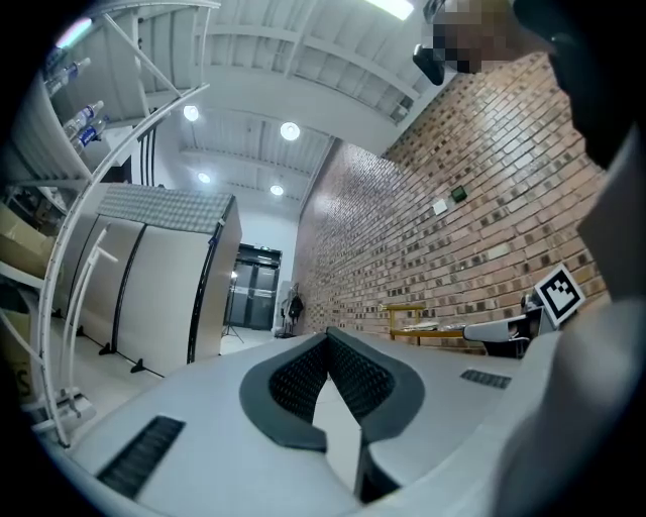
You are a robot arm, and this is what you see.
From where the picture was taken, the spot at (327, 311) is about 7ft away.
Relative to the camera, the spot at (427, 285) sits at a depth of 3ft.
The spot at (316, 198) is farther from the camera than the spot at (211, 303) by 11ft.
